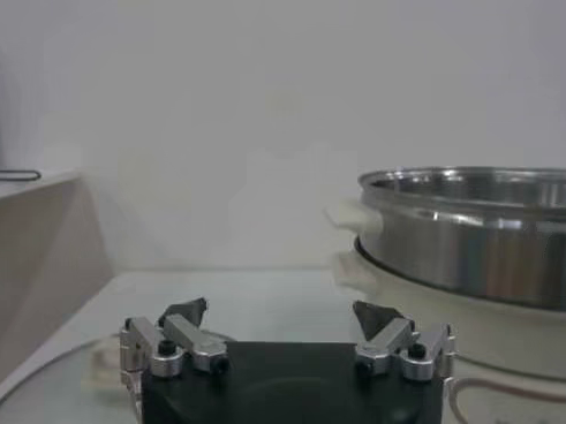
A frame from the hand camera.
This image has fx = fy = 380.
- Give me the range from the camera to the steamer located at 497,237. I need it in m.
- About 0.275 m
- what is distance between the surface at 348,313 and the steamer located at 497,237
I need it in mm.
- About 338 mm
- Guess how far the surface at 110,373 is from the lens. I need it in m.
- About 0.453 m
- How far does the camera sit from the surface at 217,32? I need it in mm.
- About 680 mm
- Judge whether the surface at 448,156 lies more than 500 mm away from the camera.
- Yes
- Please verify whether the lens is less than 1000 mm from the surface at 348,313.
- Yes
